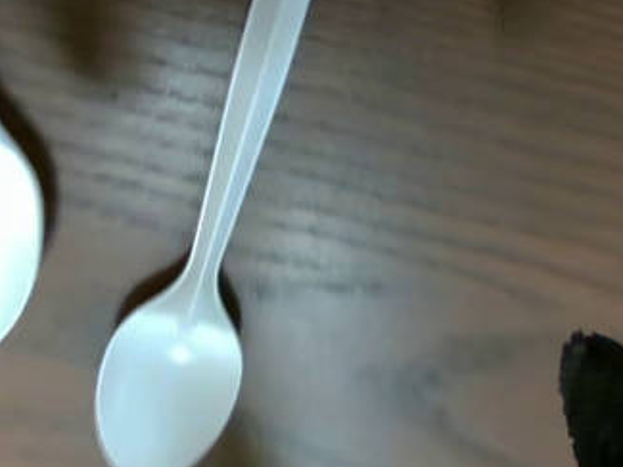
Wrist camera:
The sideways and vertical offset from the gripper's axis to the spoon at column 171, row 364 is 23 mm left and 50 mm down.
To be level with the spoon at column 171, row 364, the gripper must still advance 50 mm.
